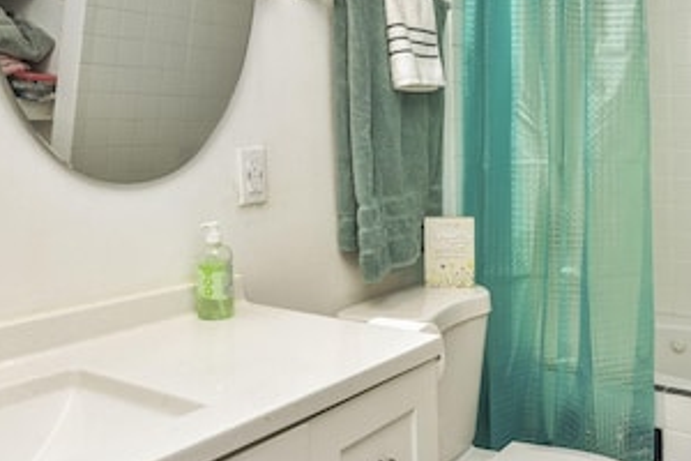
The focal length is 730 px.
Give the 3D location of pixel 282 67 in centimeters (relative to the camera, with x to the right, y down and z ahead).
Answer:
(-13, -35, 156)

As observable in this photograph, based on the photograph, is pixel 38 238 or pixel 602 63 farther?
pixel 602 63

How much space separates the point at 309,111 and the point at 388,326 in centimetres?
55

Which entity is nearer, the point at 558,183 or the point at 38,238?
the point at 38,238

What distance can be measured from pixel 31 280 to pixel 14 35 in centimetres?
36

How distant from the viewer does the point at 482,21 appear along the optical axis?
1.91 metres

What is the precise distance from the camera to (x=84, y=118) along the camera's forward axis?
49.6 inches

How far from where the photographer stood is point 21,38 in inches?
45.9

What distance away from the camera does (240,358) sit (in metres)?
1.12

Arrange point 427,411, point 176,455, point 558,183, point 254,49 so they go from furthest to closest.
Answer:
1. point 558,183
2. point 254,49
3. point 427,411
4. point 176,455

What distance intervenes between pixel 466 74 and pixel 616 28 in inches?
17.1

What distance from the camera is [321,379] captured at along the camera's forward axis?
995 millimetres

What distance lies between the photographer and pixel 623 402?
1822 mm

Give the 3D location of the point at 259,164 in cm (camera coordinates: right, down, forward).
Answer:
(-17, -14, 152)

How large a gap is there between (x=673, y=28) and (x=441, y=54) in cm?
121

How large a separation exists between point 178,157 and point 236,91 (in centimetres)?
19

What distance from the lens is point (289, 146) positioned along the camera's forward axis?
1.59 m

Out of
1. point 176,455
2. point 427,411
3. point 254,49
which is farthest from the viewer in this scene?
point 254,49

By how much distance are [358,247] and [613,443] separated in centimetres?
83

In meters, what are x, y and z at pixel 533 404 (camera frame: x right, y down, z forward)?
(0.50, 0.46, 1.93)

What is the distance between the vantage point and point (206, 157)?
1.44 metres

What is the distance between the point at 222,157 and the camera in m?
1.47

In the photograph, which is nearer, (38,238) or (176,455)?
(176,455)
